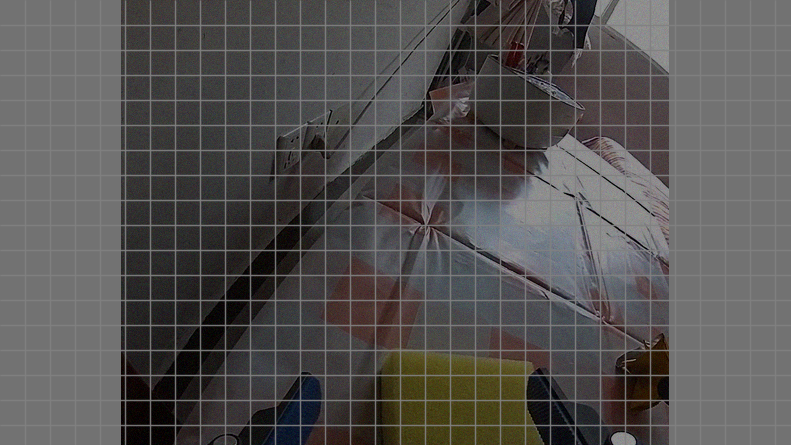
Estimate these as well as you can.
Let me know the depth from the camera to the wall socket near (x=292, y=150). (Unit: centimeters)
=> 58.3 centimetres
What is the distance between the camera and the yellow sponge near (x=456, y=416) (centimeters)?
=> 13.9 centimetres
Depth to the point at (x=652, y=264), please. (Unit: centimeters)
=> 44.5 centimetres
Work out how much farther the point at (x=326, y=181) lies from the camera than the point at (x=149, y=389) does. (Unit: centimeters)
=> 71.7 centimetres
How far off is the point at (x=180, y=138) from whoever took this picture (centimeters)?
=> 30.8 centimetres
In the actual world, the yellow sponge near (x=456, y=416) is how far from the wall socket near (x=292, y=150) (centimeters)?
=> 54.1 centimetres
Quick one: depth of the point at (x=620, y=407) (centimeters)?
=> 20.5 centimetres
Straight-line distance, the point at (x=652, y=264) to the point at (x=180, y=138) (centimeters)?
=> 69.2 centimetres
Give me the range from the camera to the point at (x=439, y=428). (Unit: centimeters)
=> 13.2 centimetres
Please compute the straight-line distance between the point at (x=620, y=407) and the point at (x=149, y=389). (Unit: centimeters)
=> 35.2 centimetres
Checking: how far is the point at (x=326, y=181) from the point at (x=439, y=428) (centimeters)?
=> 78.3 centimetres
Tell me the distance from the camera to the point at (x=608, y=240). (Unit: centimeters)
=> 42.8 centimetres
